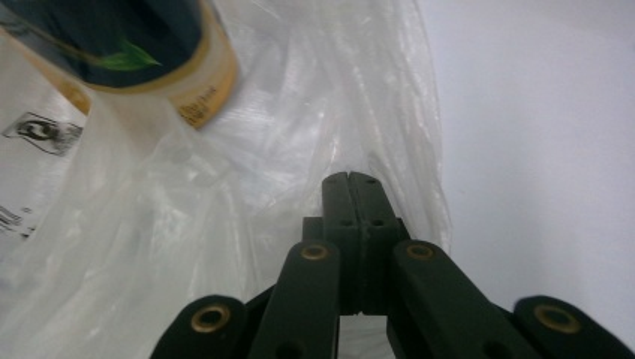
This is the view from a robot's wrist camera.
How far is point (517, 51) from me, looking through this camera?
Seen from the camera, point (517, 51) lies at a depth of 13.8 cm.

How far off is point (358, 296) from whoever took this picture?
The camera depth at point (358, 296) is 7.7 cm.

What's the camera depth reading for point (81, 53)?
From where the picture was taken, point (81, 53) is about 9.2 cm away.

